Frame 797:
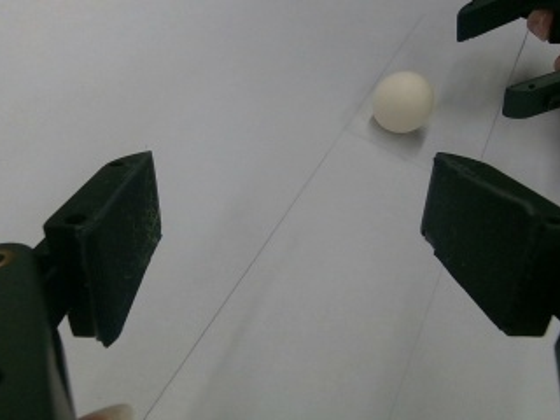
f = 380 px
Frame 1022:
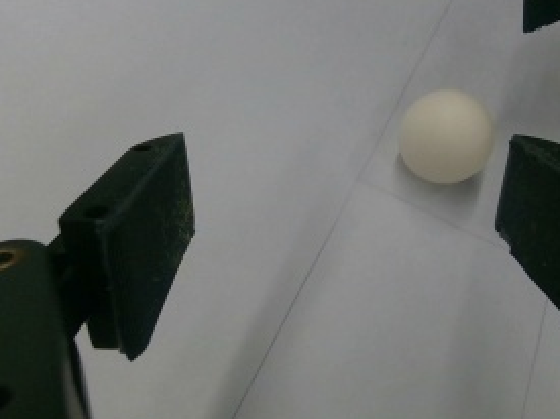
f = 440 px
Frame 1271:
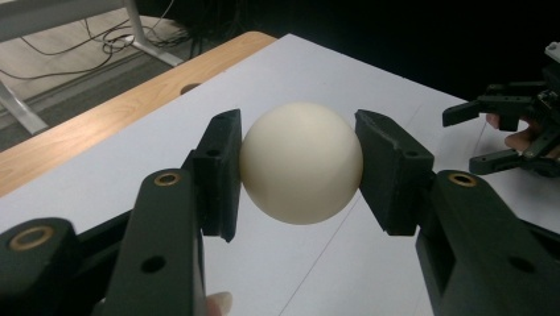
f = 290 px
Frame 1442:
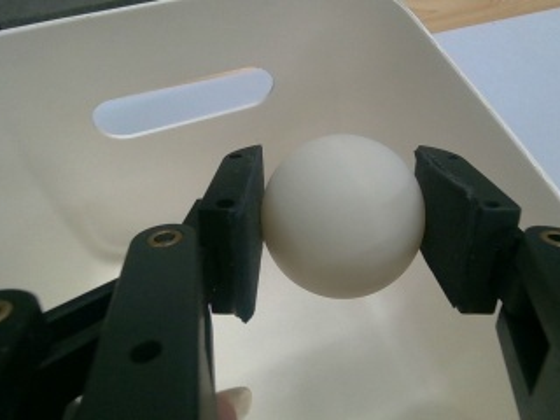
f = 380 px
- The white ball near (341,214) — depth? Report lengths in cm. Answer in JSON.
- {"estimate_cm": 9.5}
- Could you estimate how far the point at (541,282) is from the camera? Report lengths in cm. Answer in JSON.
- {"estimate_cm": 6.2}
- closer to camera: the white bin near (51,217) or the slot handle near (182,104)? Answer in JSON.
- {"estimate": "white bin"}
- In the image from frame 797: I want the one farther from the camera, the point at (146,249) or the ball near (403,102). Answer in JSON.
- {"estimate": "ball near (403,102)"}
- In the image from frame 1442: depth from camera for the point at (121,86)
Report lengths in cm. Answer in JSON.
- {"estimate_cm": 16.1}
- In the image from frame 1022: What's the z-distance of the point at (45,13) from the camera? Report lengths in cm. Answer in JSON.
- {"estimate_cm": 23.9}
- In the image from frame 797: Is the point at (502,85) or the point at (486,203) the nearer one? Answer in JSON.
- {"estimate": "point at (486,203)"}
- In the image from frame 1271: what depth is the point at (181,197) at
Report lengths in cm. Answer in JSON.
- {"estimate_cm": 7.0}
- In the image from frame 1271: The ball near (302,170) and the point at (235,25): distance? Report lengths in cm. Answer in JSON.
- {"estimate_cm": 158.9}
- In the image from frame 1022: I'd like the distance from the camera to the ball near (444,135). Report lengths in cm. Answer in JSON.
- {"estimate_cm": 16.8}
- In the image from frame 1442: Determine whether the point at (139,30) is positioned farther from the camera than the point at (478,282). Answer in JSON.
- {"estimate": true}
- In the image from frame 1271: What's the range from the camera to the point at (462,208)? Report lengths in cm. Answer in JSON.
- {"estimate_cm": 6.5}
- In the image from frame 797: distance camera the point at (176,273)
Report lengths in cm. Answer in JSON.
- {"estimate_cm": 19.2}
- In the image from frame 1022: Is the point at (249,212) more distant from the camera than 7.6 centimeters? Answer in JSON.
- {"estimate": true}
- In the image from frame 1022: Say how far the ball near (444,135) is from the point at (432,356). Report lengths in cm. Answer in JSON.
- {"estimate_cm": 8.5}
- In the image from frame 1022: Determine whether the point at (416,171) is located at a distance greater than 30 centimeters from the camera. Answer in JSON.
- {"estimate": false}
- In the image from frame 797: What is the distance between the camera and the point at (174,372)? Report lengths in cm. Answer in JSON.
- {"estimate_cm": 16.7}
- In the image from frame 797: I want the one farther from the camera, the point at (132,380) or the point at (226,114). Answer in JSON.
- {"estimate": "point at (226,114)"}
